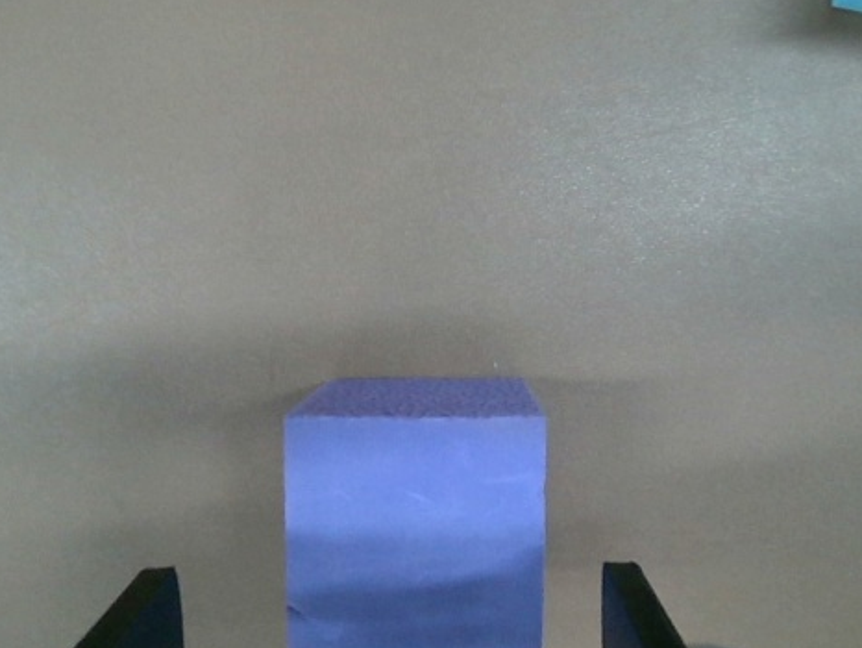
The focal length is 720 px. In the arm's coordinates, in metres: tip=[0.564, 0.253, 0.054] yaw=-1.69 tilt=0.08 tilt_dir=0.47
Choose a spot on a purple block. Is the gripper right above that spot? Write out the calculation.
Purple block: at (417, 519)
Where the gripper would land: (392, 578)
Gap right in the picture ≈ 0.006 m
Gap up in the picture ≈ 0.015 m
Picture right, in the arm's axes = (cos(yaw), sin(yaw)) = (cos(-1.69), sin(-1.69)) = (-0.119, -0.993)
Picture up, in the arm's axes = (-sin(yaw), cos(yaw)) = (0.993, -0.119)
Move = gap right * picture right + gap up * picture up = 0.006 * (-0.119, -0.993) + 0.015 * (0.993, -0.119) = (0.014, -0.008) m
Target = tip + move = (0.564, 0.253) + (0.014, -0.008) = (0.578, 0.245) m
Distance to move = sqrt(0.014^2 + (-0.008)^2) = 0.016 m
Lined up (within 0.02 m)? 0.016 < 0.02, so yes
